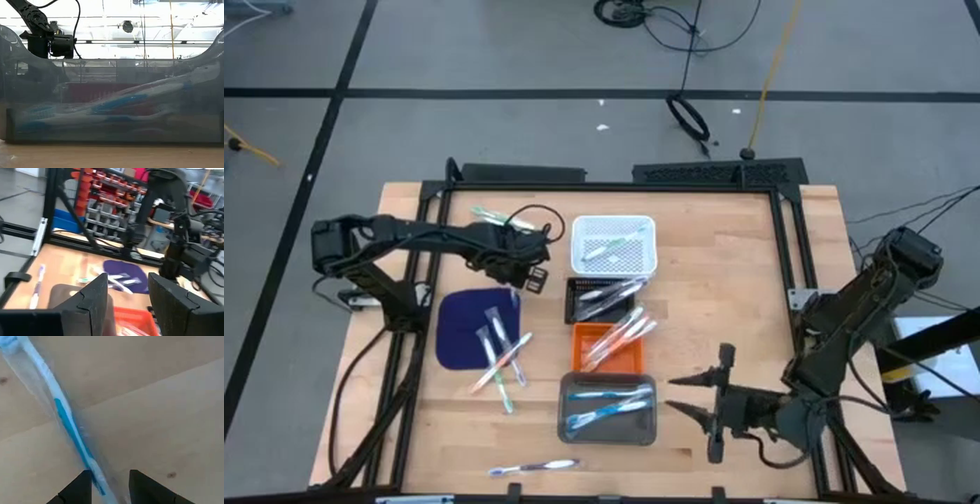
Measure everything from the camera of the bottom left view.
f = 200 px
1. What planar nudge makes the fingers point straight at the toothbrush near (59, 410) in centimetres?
For a straight-on approach to the toothbrush near (59, 410), shift the end effector 2.7 cm left and 3.5 cm up.
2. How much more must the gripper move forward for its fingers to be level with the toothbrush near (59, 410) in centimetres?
The toothbrush near (59, 410) lies ahead of the gripper tips, along the gripper axis, by 0.8 cm.
